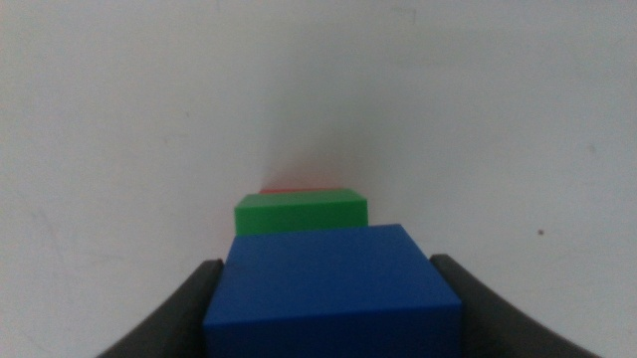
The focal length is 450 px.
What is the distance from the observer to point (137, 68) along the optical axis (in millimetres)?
266

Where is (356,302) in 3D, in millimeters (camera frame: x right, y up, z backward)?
(8, -27, -101)

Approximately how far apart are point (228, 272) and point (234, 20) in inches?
7.57

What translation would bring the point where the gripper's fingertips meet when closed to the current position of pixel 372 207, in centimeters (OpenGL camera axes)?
(2.6, 1.3, -15.6)

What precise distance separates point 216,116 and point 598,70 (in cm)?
23.6

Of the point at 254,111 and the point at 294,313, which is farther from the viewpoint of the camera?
the point at 254,111

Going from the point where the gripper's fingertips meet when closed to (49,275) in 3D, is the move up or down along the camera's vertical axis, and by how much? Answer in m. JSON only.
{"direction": "down", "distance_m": 0.028}

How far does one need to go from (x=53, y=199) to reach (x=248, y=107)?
0.415 feet

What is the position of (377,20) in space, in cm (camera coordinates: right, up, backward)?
(3.3, 9.7, -27.2)

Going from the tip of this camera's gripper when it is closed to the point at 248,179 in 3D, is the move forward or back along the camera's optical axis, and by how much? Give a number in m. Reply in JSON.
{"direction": "forward", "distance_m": 0.151}

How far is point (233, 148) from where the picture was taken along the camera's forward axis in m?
0.269

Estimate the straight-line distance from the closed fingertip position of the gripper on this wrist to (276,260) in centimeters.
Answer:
2.1

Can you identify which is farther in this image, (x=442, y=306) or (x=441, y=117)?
(x=441, y=117)

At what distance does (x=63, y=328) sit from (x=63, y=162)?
0.099 meters

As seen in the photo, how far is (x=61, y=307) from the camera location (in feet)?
0.882

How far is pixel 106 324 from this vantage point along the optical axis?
0.887 ft

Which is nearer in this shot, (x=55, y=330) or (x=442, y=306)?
(x=442, y=306)

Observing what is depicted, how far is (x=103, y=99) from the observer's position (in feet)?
0.871

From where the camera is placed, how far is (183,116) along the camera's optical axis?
10.53 inches

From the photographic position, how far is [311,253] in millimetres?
132

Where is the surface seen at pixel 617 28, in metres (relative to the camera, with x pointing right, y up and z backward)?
(0.182, 0.095, -0.279)

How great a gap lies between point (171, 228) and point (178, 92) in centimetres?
8.1

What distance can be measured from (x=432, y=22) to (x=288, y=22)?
0.087m

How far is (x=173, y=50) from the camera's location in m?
0.266

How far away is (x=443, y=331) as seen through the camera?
10.1cm
